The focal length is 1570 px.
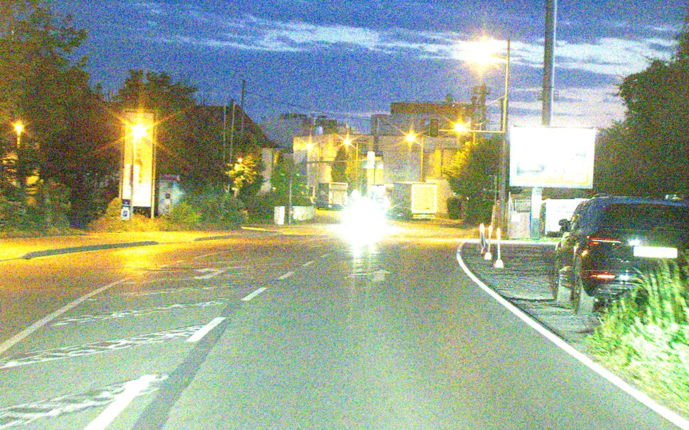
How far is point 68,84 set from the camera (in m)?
47.7

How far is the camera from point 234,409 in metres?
11.2

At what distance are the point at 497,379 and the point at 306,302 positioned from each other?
902 cm

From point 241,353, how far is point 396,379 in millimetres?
2209

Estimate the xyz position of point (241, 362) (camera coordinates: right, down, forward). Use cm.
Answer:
(-92, 131, 1399)

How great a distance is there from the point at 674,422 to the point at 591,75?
467 centimetres

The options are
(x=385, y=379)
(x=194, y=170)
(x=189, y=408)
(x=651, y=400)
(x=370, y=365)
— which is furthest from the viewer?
(x=194, y=170)

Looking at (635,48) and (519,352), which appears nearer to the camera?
(635,48)

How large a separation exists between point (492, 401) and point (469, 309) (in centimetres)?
970

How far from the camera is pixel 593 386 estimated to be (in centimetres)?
1280

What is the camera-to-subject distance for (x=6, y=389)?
11.8m

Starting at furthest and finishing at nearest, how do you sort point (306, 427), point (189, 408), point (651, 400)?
point (651, 400), point (189, 408), point (306, 427)

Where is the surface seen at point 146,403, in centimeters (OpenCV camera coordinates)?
(-143, 135, 1128)

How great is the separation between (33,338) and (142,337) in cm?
113

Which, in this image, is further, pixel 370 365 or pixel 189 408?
pixel 370 365

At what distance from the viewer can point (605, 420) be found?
35.4 feet

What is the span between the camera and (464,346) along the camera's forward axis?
16.0 meters

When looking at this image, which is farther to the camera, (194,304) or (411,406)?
(194,304)

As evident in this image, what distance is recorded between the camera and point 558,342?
16.6 metres

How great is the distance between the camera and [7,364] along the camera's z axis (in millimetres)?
13523

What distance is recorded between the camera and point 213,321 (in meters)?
18.5

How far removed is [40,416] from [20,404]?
0.70 m

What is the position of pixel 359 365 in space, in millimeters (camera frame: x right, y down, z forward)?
(138, 1342, 14036)
